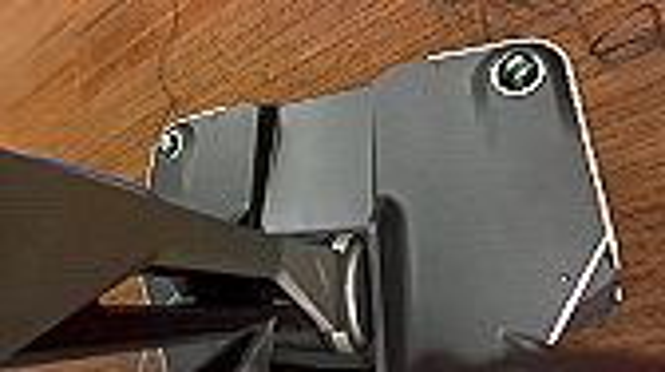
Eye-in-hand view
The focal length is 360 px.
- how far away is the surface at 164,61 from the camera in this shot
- about 42.1 in
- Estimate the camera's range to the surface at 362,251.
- about 14.7 in
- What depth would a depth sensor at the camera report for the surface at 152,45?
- about 43.0 in
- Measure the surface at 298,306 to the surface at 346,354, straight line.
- about 3.6 in
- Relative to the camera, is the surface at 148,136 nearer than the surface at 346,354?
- no
